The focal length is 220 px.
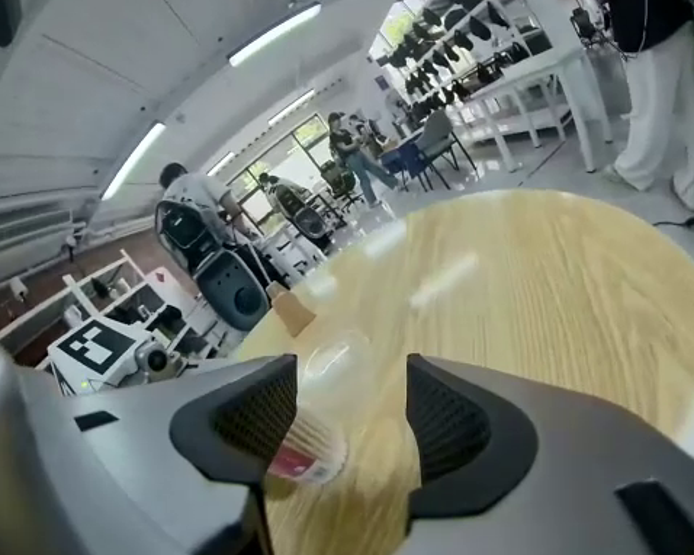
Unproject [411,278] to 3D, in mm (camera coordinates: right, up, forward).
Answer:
(76, -2, 253)

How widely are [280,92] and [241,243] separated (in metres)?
3.834

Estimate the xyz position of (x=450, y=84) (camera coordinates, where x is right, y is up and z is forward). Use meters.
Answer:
(1.259, 2.298, 1.897)

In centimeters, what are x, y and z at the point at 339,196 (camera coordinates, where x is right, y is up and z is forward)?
(-17.9, 170.5, 445.1)

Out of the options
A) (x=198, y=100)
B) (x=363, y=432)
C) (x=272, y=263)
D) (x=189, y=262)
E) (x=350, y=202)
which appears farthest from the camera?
(x=350, y=202)

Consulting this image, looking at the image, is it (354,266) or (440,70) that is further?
(440,70)

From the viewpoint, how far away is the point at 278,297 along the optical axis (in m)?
0.304

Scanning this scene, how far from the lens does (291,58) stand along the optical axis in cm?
245.4

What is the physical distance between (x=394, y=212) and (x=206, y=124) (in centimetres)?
338.8

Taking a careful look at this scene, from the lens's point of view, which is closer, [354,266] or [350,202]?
[354,266]

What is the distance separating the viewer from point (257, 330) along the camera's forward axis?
17.05 inches

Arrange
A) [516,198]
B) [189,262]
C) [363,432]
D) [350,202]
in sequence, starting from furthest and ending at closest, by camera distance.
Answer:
1. [350,202]
2. [189,262]
3. [516,198]
4. [363,432]

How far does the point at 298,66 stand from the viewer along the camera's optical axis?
2.767 metres

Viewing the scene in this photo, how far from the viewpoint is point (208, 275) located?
105.4 centimetres

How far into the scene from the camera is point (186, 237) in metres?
1.029

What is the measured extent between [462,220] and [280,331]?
1.083 ft

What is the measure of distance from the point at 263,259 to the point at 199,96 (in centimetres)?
283.3

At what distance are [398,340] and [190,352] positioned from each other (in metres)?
3.386

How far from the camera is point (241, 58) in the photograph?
1.520 meters

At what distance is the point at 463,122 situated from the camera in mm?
2835

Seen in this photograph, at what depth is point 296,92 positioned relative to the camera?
3.347 meters

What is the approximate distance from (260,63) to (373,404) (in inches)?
154.48
